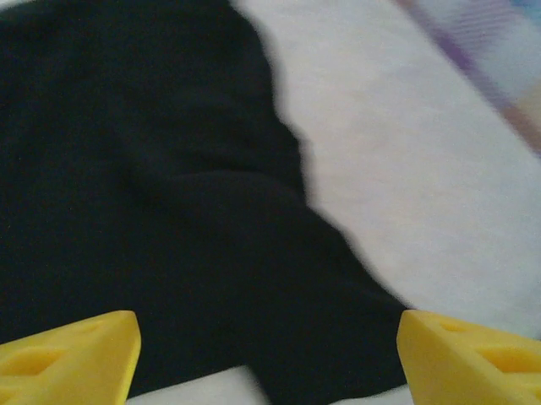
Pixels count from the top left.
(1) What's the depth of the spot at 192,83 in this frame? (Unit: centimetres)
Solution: 37.4 centimetres.
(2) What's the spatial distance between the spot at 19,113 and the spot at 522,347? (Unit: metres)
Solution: 0.386 metres.
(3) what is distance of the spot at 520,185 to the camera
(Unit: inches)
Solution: 16.9 inches.
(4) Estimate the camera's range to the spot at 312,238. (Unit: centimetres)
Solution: 32.0 centimetres.
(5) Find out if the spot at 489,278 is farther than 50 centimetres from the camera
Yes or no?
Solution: No.
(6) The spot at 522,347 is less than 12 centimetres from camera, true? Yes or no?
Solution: Yes.
